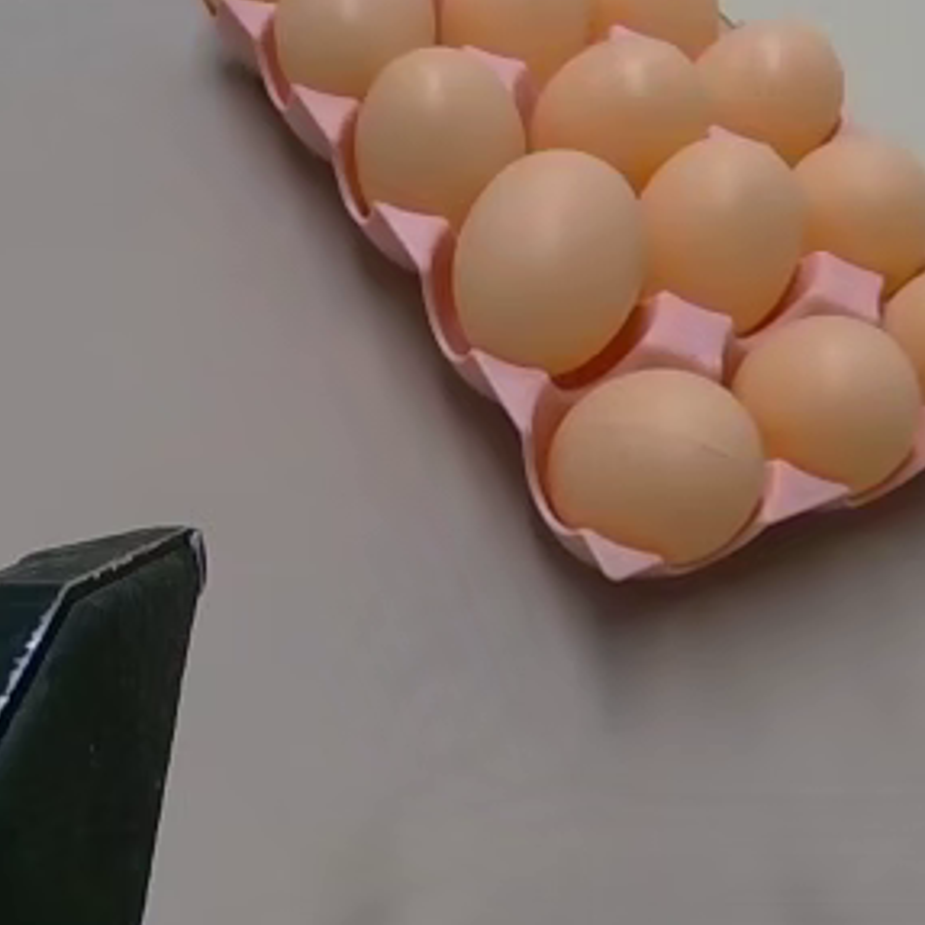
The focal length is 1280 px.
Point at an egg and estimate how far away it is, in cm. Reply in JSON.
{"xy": [659, 452], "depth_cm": 24.7}
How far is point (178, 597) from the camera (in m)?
0.097
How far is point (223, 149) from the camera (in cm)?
36.0
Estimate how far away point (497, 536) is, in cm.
28.8
